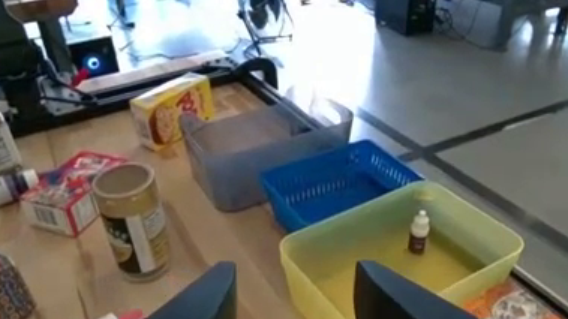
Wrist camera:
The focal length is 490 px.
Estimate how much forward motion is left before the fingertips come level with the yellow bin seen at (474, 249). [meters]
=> 0.327 m.
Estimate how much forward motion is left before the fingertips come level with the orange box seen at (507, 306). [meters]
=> 0.238 m.
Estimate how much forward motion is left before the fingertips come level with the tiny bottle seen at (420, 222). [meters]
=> 0.350 m.
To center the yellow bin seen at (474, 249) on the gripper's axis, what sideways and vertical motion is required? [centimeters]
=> Right: 19.6 cm, down: 14.8 cm.
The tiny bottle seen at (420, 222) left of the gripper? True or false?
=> False.
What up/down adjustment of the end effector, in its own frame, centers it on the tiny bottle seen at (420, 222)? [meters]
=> Down: 0.130 m.
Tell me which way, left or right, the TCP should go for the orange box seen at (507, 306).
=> Right.
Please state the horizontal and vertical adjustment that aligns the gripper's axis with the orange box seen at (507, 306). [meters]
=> Right: 0.187 m, down: 0.156 m.
